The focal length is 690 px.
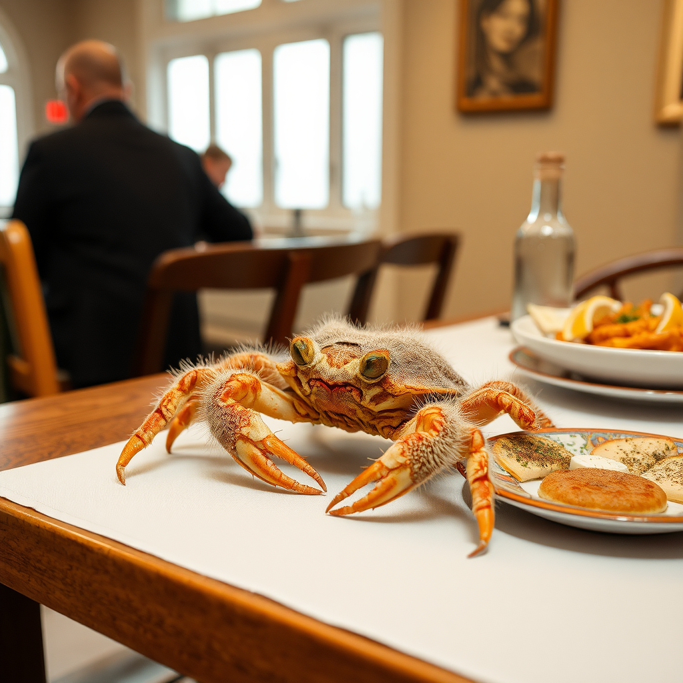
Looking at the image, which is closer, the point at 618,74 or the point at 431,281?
the point at 618,74

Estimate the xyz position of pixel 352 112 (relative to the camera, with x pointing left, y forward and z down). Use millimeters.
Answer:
(-70, 4391, -1458)

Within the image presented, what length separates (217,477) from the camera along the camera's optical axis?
48cm

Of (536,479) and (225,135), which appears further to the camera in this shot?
(225,135)

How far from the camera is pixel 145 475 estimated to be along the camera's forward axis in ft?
1.58

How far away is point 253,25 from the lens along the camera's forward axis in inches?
176

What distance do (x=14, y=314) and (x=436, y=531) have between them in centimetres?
99

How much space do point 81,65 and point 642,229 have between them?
231 cm

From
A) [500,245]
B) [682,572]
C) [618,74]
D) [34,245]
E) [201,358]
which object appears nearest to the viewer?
[682,572]

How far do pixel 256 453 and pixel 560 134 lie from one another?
3.06 metres

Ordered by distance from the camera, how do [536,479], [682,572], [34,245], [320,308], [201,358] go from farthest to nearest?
[320,308]
[34,245]
[201,358]
[536,479]
[682,572]

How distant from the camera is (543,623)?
31 centimetres

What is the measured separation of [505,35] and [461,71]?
10.6 inches

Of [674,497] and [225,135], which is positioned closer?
[674,497]

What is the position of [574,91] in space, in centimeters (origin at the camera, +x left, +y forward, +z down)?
(-103, 304, -110)

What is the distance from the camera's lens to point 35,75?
5.72m

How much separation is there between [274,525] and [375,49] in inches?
165

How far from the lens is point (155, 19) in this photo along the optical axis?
4.96m

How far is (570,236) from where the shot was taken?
3.59ft

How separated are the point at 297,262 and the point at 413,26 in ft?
8.98

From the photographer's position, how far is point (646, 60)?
2.82 metres

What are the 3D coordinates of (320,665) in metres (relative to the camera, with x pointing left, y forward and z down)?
(0.01, 0.31, 0.14)

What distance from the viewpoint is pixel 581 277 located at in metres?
1.69
